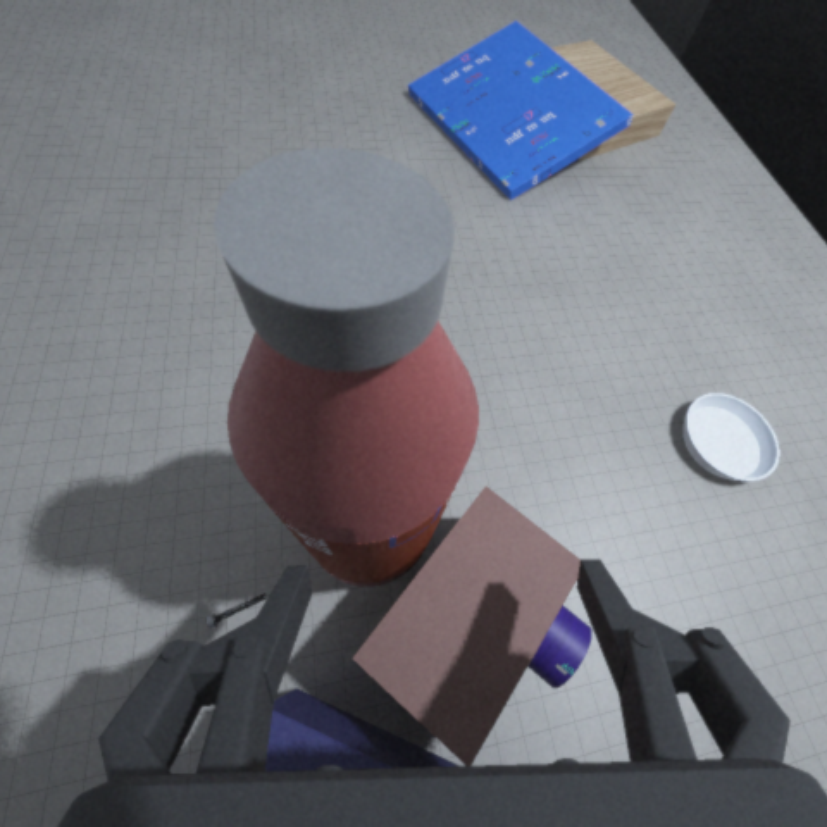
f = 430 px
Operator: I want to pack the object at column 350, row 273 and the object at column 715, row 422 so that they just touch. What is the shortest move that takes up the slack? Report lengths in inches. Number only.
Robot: 5.7
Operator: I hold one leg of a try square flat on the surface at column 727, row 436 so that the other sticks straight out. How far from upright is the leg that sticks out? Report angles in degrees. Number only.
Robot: 0
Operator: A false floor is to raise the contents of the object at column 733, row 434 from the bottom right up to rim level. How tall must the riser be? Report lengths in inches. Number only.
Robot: 0.3
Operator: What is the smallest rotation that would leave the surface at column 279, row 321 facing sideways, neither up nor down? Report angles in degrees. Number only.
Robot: 0
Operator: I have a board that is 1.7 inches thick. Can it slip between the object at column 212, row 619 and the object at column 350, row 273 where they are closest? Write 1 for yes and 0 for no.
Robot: 0
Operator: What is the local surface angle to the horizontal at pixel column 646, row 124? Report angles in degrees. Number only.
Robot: 90
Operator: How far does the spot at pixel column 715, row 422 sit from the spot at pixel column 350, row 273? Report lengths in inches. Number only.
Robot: 10.3
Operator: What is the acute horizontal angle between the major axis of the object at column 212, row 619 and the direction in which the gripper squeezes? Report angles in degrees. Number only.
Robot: 26
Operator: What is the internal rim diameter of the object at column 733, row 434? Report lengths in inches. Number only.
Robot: 2.0
